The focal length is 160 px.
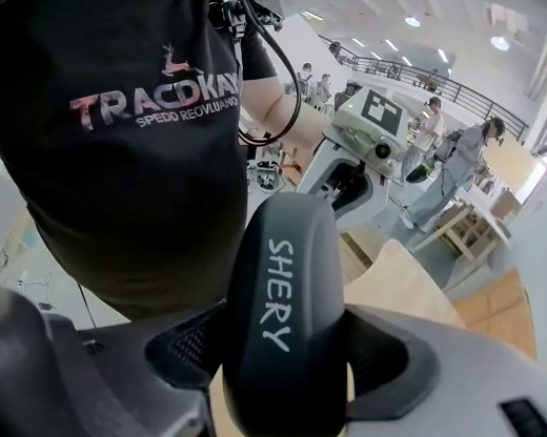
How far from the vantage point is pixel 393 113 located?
147 mm

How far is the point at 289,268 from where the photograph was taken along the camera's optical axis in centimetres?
9.3

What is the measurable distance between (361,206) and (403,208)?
7.476ft

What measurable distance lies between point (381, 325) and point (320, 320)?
1.34 inches

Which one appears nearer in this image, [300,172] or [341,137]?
[341,137]

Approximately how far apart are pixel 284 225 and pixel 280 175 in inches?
84.05

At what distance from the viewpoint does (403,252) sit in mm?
571

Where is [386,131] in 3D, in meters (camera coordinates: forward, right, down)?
(0.146, 0.128, -0.102)

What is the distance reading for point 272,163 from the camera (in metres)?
2.228

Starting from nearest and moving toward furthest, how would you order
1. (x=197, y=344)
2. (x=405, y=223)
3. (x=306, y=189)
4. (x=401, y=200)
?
(x=197, y=344), (x=306, y=189), (x=405, y=223), (x=401, y=200)

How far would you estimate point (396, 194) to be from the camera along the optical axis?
195.5cm

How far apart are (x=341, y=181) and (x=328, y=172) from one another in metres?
0.042

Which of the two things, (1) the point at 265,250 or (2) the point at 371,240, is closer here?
(1) the point at 265,250

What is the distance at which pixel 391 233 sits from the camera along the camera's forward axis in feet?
4.565

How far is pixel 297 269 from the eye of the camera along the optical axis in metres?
0.093

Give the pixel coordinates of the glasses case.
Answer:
(282, 308)

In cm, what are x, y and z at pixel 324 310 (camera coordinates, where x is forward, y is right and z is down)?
(8.3, 3.0, 5.5)

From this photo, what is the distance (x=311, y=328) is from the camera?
2.97 inches
